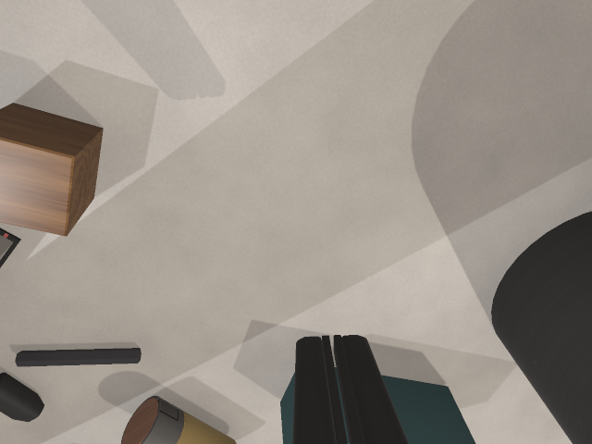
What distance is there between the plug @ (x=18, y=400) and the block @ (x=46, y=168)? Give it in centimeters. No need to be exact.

approximately 13 centimeters

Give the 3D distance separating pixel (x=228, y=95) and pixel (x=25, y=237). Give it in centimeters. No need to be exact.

approximately 9 centimeters

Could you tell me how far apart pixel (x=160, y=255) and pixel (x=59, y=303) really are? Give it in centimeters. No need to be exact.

approximately 5 centimeters

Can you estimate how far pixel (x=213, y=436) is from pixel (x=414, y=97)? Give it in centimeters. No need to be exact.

approximately 18 centimeters

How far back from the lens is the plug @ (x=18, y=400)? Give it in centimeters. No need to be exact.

approximately 18 centimeters

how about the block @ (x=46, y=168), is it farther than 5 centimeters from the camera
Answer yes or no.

yes

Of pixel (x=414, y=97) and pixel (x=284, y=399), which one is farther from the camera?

pixel (x=284, y=399)

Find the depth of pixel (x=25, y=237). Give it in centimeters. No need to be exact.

approximately 15 centimeters

